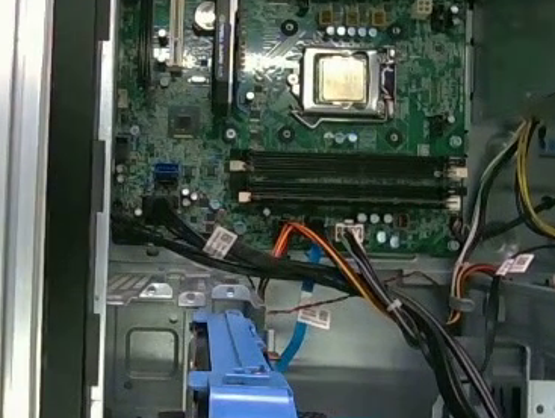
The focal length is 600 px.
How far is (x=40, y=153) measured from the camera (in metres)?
0.41

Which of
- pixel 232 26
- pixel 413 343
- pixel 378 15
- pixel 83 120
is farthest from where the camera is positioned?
pixel 378 15

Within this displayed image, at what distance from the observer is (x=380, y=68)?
43.2 centimetres

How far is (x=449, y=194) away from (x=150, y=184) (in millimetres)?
207

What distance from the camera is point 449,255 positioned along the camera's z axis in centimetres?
43.7

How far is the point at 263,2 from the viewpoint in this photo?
0.43 metres

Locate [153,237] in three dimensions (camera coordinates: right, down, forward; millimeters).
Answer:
(-78, 17, 368)

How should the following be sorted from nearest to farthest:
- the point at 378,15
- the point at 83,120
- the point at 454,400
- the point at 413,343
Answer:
1. the point at 83,120
2. the point at 454,400
3. the point at 413,343
4. the point at 378,15

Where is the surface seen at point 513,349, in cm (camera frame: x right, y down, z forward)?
(13.5, 8.1, 36.3)

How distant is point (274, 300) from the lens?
14.86 inches

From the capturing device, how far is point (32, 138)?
417mm

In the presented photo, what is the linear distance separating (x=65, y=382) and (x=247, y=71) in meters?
0.25

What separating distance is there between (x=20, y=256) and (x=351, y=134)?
0.822 ft

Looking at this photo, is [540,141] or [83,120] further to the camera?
[540,141]

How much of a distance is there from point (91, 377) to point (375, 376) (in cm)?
24.7

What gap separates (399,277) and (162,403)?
0.19 metres

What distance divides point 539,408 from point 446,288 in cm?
15.7

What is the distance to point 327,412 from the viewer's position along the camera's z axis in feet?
1.45

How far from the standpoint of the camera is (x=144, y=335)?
1.375ft

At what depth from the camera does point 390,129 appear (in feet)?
1.42

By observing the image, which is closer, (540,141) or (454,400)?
(454,400)

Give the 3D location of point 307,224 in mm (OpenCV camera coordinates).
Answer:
(19, 11, 413)

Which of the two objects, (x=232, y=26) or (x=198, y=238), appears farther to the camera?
(x=232, y=26)
